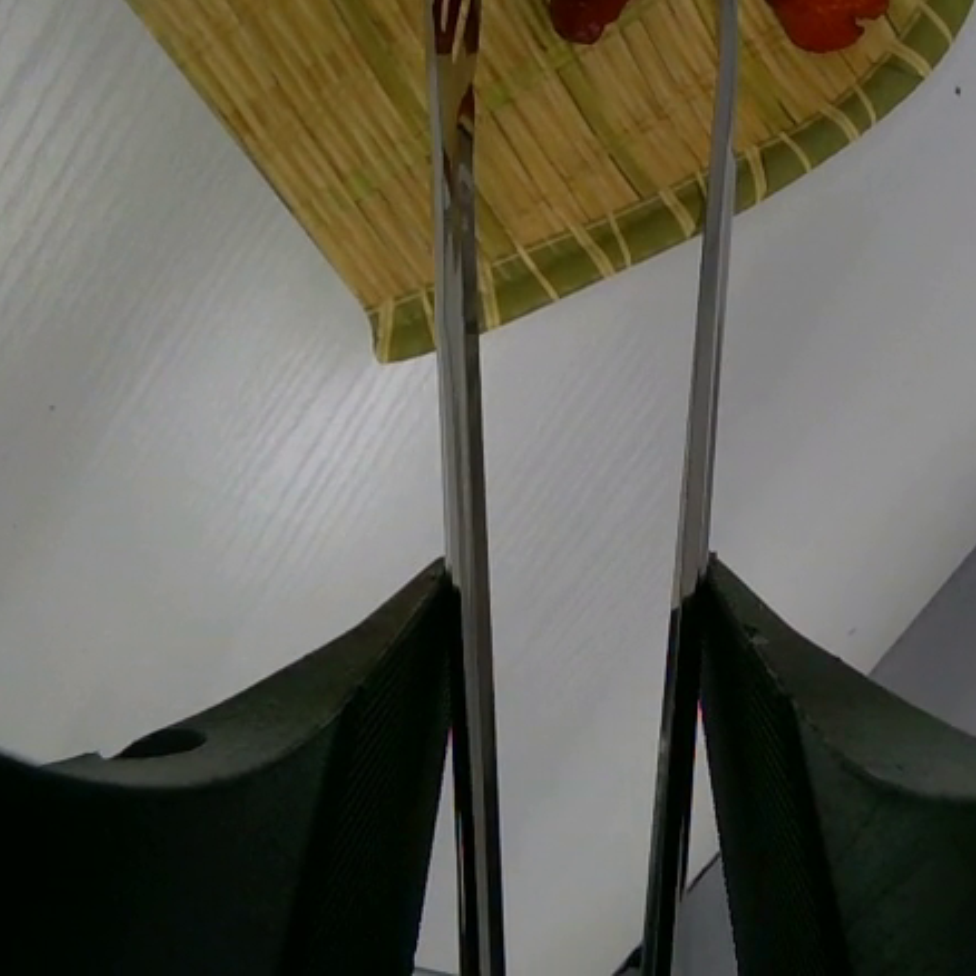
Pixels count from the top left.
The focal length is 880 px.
**How far laterally do the gripper fingers have to travel to be aligned with the yellow woven fan-shaped tray seen at (284, 85)? Report lengths in m. Tell me briefly.**
Best guess: 0.071 meters left.

**How far should I advance the hand so its fingertips are level with the yellow woven fan-shaped tray seen at (284, 85)? Report lengths in m. Tell me briefly.**
0.122 meters in the pointing direction.

